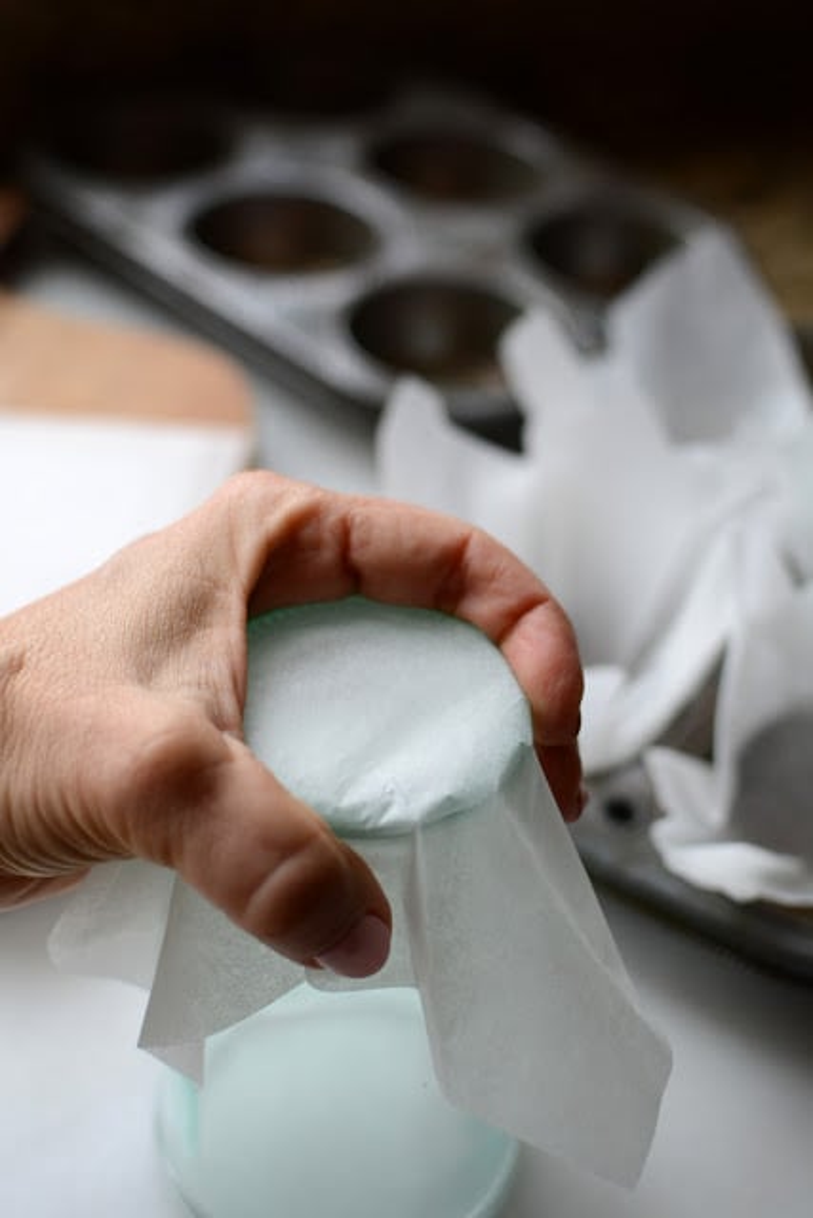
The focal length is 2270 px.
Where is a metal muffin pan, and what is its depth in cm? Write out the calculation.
Position in the image: (356, 233)
Opposite edges: (37, 193), (705, 221)
Size in pixels = √((705 − 37)² + (221 − 193)²) = 669 px
Physical size ≈ 25.6 cm
Depth = focal length × physical size ÷ size in pixels = 2270 × 25.6 ÷ 669 = 86.9 cm
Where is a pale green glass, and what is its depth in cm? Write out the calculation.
Position in the image: (330, 1118)
Opposite edges: (162, 1099), (516, 1144)
Size in pixels = √((516 − 162)² + (1144 − 1099)²) = 357 px
Physical size ≈ 8.3 cm
Depth = focal length × physical size ÷ size in pixels = 2270 × 8.3 ÷ 357 = 52.8 cm
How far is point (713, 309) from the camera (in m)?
0.738
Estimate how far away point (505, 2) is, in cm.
98.0
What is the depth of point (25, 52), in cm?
89.5
